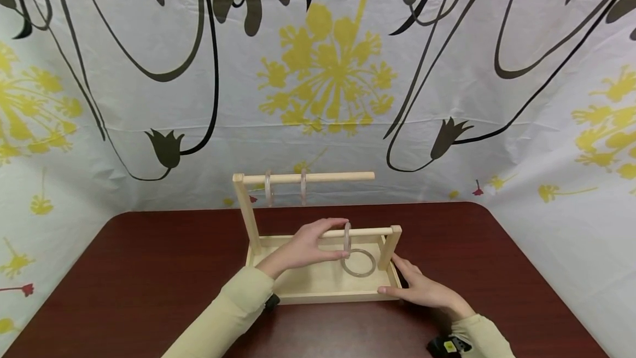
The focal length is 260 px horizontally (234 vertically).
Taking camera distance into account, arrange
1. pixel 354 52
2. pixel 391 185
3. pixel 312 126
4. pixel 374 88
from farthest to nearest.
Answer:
1. pixel 391 185
2. pixel 312 126
3. pixel 374 88
4. pixel 354 52

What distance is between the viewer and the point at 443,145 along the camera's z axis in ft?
1.950

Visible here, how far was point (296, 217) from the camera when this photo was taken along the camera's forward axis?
0.701 metres

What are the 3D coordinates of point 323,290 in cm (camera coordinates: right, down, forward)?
(1.0, 24.2, 51.4)

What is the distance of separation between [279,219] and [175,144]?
318mm

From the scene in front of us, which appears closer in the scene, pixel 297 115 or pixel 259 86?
pixel 259 86

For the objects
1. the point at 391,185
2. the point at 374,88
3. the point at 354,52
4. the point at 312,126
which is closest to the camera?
the point at 354,52

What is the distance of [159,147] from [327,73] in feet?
1.230

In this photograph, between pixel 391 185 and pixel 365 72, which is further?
pixel 391 185

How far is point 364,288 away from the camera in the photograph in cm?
52.2

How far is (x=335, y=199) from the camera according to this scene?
693 millimetres

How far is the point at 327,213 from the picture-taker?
0.708 metres

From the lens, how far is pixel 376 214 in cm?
68.9

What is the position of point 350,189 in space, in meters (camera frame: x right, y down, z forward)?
(0.083, 0.029, 0.670)

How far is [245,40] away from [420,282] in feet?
1.767

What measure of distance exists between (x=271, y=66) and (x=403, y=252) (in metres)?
0.505

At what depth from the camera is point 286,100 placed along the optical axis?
0.481 metres

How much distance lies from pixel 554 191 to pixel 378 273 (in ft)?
1.303

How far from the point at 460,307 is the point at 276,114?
0.478m

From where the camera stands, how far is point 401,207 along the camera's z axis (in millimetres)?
719

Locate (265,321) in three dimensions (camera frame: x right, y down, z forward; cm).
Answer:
(-9.4, 28.2, 46.6)

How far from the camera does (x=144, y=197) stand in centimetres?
63.6

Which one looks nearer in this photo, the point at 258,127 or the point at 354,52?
the point at 354,52
